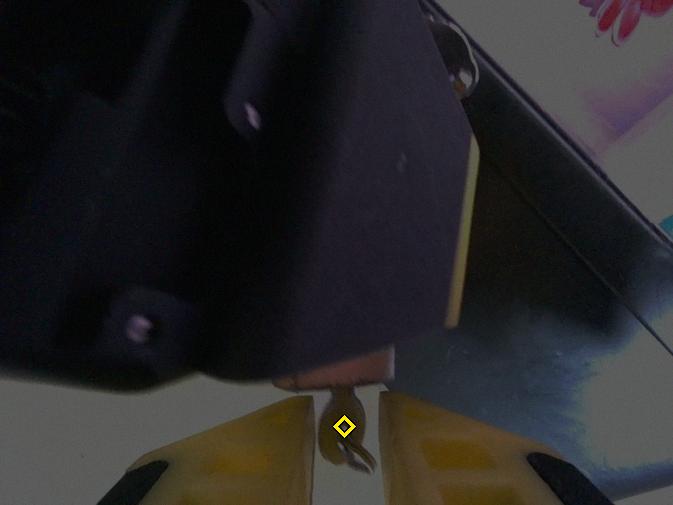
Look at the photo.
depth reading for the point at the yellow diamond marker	92 mm
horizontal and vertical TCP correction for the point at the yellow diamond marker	1 mm left; 2 mm down
